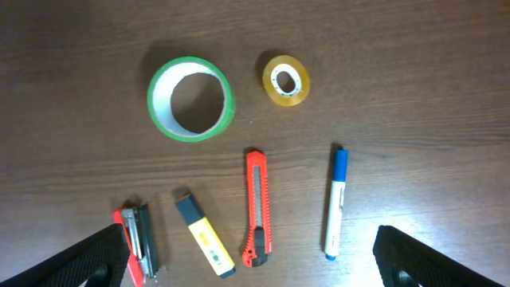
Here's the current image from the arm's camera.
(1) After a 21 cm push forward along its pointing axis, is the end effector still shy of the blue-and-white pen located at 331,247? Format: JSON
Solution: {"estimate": false}
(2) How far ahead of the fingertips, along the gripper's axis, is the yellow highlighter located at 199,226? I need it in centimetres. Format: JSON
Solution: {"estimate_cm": 17.5}
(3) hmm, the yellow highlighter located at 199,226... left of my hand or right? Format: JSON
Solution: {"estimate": "left"}
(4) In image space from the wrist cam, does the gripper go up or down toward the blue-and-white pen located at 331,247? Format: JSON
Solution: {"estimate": "down"}
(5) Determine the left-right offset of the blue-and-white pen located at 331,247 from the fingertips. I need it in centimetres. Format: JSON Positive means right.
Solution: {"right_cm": 9.7}
